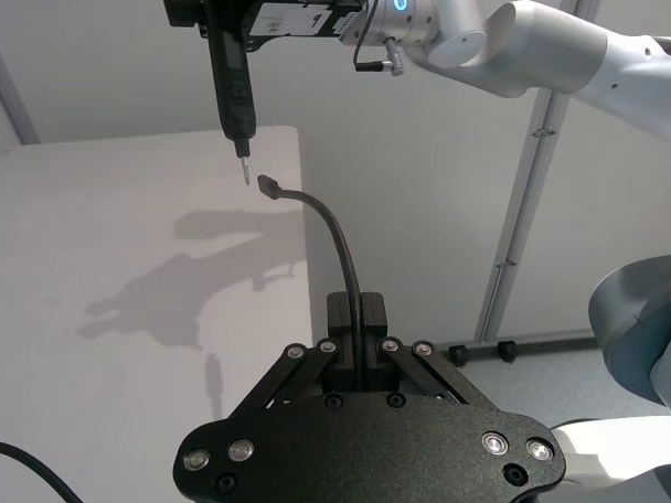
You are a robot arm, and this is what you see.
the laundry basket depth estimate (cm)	no laundry basket in this image
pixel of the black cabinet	not in this picture
